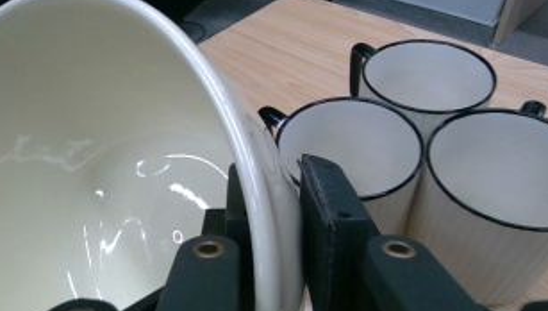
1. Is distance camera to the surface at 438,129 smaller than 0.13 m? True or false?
False
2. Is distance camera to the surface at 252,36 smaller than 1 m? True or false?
True
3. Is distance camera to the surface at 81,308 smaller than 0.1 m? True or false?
True
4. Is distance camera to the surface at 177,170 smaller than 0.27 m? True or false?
True
